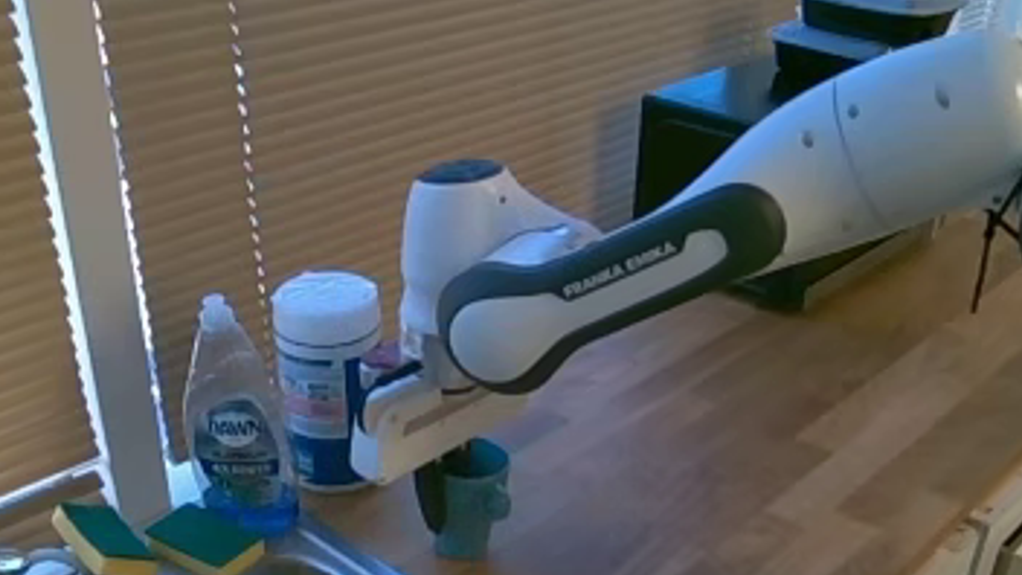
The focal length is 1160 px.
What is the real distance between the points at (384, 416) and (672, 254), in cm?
29.1
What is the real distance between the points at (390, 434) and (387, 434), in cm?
0.3
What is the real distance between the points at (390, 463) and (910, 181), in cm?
45.5
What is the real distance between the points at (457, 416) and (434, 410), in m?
0.032
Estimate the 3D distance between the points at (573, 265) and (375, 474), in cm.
27.5
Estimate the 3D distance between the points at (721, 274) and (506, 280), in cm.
14.7
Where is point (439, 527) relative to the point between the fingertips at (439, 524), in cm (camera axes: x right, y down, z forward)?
0.0, 0.1, -1.9
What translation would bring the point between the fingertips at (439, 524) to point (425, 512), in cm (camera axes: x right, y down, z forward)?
-1.4, -1.3, -2.1
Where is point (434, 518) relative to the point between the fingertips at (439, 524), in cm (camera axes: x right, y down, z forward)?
-0.6, -0.8, -2.7
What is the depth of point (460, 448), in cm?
105.1
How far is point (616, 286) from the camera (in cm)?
78.0
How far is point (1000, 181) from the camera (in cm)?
71.4
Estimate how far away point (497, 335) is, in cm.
81.7
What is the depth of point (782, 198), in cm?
74.0
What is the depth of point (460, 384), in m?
0.970
